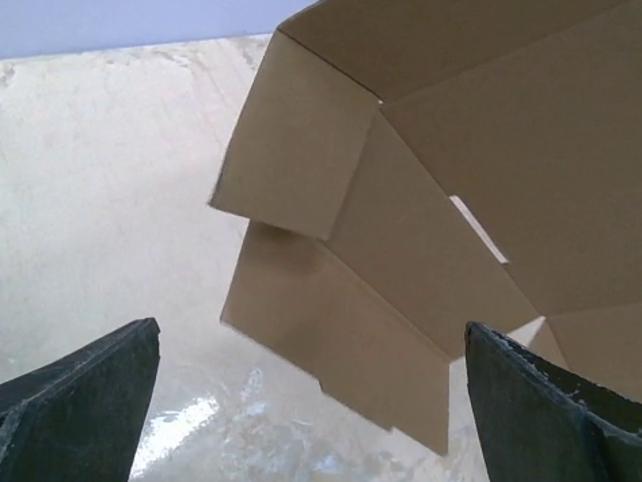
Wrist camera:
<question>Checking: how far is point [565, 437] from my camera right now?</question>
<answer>around 82 millimetres</answer>
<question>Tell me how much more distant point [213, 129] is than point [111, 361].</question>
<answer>around 461 millimetres</answer>
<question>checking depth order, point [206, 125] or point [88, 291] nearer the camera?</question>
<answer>point [88, 291]</answer>
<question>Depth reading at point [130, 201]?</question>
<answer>around 469 millimetres</answer>
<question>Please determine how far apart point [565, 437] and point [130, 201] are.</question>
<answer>around 442 millimetres</answer>
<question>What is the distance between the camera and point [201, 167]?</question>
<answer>around 536 millimetres</answer>
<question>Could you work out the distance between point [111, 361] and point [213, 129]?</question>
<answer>around 489 millimetres</answer>
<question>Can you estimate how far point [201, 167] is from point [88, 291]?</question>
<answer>around 183 millimetres</answer>
